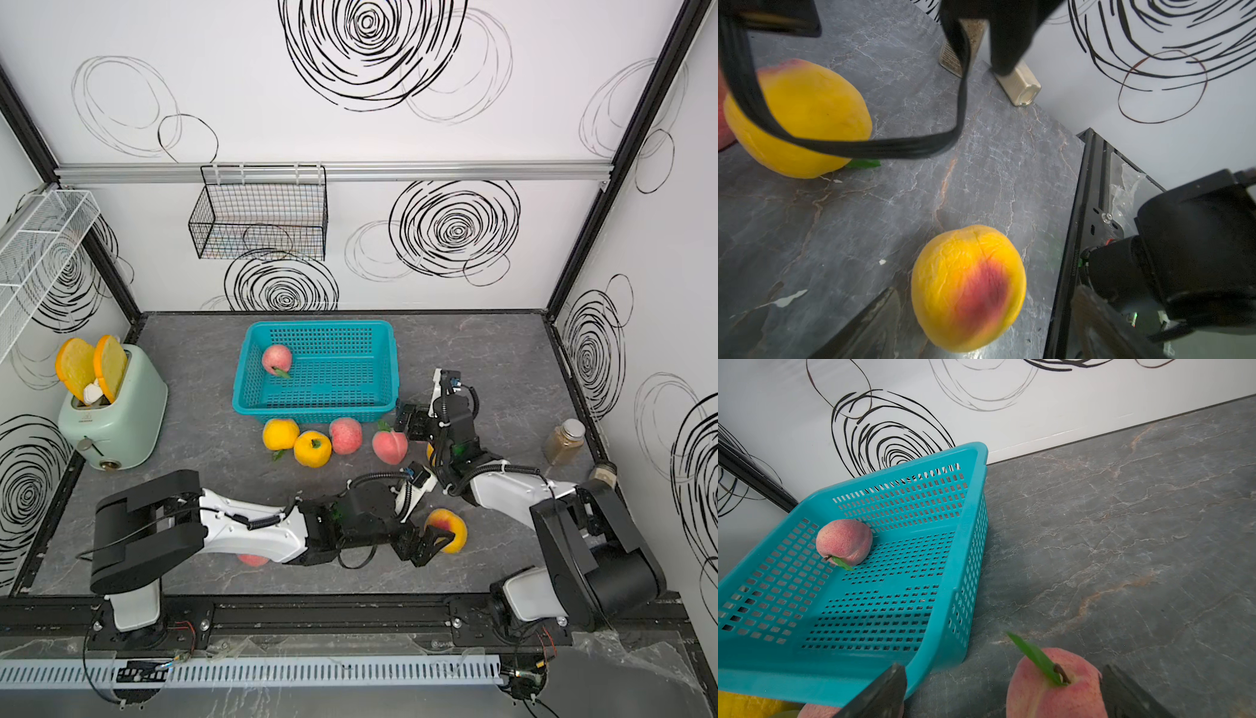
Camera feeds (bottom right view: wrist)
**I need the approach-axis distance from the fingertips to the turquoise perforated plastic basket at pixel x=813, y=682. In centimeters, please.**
about 1.3 centimeters

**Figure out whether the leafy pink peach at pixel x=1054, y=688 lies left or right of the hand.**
right

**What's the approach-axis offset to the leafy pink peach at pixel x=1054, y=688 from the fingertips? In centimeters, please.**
about 0.9 centimeters

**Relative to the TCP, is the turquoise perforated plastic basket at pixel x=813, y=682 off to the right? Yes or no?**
no

